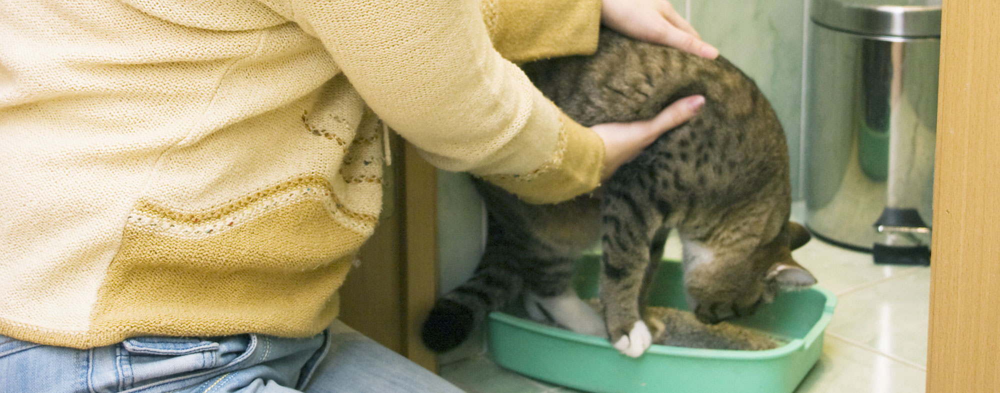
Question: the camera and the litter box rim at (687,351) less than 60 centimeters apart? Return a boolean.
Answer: false

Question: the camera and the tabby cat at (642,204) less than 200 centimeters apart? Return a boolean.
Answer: true

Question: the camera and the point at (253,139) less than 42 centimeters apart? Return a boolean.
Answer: false

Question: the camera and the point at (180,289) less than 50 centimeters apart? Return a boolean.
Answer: false

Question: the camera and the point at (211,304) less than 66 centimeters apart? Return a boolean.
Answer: false

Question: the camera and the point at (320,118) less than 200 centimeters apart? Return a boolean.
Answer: true

